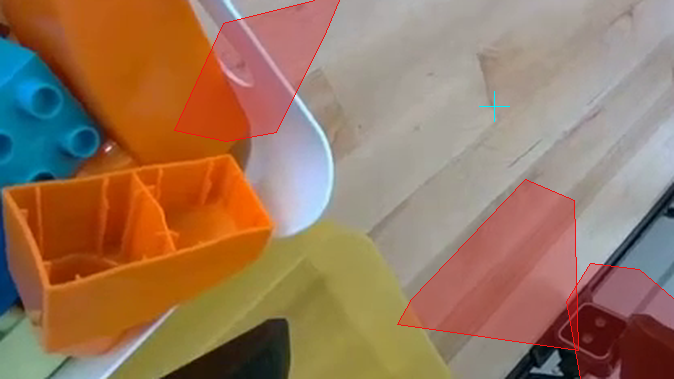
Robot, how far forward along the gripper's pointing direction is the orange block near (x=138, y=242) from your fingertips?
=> About 5.0 cm, forward only.
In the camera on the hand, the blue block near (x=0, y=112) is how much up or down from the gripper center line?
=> Moving 4.3 cm up aligns it.
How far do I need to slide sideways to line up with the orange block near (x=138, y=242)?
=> Probably 8.9 cm left.
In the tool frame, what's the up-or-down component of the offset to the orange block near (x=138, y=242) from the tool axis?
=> Jog 0.3 cm up.
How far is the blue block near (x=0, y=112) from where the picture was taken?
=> Estimated at 12.6 cm.
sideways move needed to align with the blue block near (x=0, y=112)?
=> 10.8 cm left, more or less.
